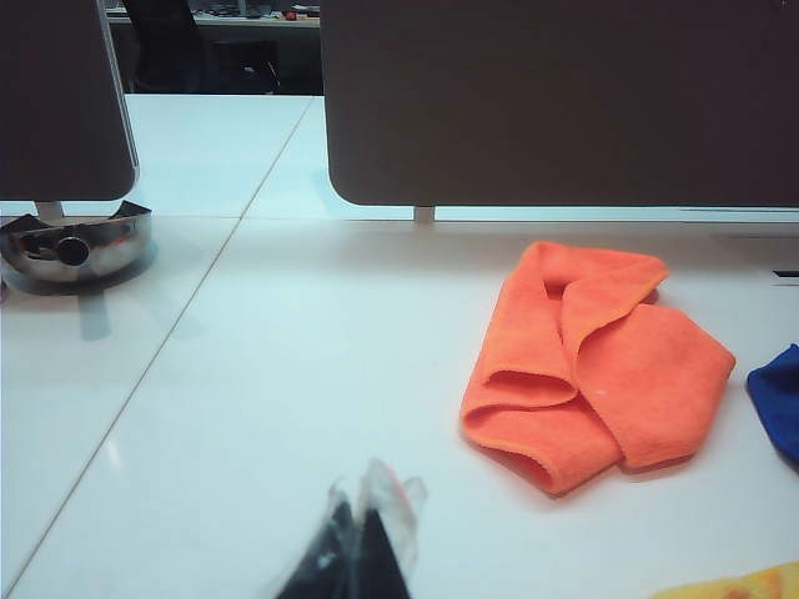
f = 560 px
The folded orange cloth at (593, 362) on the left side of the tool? No
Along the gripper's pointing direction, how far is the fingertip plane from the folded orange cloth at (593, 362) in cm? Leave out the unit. 24.2
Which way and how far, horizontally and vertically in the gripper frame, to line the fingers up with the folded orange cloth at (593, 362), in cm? right: 12.7, down: 13.6
